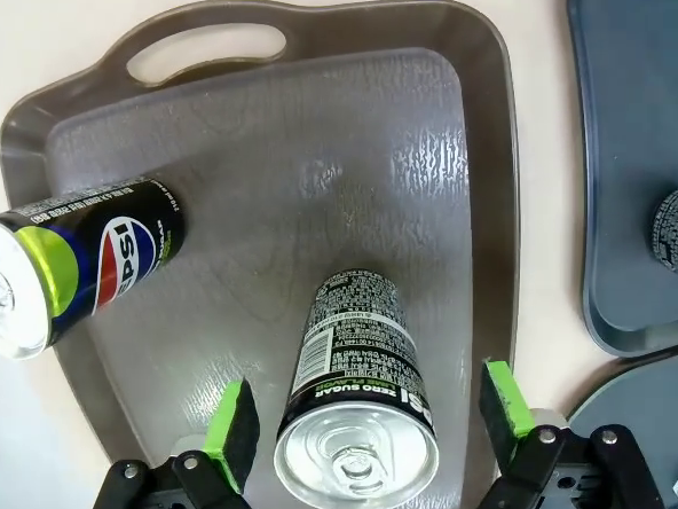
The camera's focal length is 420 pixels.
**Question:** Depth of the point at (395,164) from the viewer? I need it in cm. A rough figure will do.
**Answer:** Roughly 20 cm

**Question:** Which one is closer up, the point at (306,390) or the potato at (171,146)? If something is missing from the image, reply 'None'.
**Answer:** None

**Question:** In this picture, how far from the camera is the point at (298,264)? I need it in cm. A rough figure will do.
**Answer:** Roughly 22 cm

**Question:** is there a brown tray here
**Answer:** Yep

